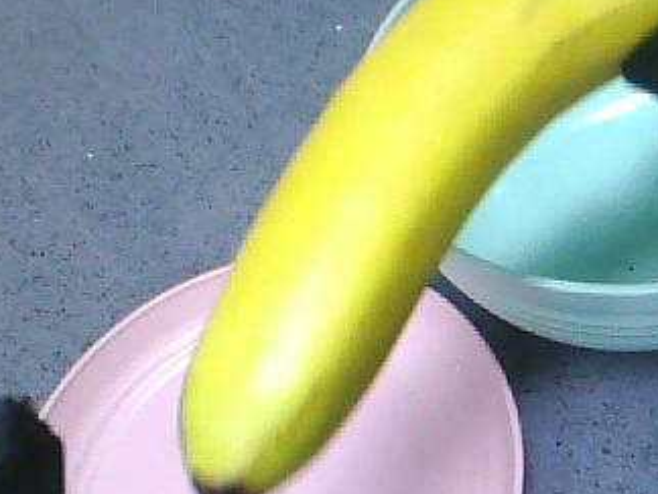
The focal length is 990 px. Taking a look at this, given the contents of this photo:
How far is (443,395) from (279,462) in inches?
8.35

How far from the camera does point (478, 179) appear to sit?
0.202 meters

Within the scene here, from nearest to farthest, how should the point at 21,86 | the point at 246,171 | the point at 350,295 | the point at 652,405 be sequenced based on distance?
the point at 350,295, the point at 652,405, the point at 246,171, the point at 21,86

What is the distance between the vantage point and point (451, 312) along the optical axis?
38.7 cm

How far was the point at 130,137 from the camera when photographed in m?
0.546

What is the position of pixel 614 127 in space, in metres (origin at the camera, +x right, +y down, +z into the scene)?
(0.127, -0.053, 0.436)

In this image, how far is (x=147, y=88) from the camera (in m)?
0.570

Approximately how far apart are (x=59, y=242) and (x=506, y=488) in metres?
0.269

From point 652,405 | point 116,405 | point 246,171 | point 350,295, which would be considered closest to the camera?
point 350,295

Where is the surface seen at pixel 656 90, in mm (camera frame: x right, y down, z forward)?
(73, -35, 216)

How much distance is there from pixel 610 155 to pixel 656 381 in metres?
0.108

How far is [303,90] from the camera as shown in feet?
1.758

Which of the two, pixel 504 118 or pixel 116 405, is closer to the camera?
pixel 504 118

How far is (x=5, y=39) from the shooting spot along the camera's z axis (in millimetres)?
631

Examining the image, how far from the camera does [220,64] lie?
56.7cm

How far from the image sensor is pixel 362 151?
196mm

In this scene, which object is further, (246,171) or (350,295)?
(246,171)

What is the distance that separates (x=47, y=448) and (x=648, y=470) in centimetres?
30.0

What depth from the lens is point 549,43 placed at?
19.9 cm

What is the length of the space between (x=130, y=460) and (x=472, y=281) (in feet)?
0.554

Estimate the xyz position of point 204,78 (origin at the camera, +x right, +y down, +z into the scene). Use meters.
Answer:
(-0.069, -0.093, 0.563)

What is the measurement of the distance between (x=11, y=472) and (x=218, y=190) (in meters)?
0.416

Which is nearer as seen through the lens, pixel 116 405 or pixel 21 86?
pixel 116 405
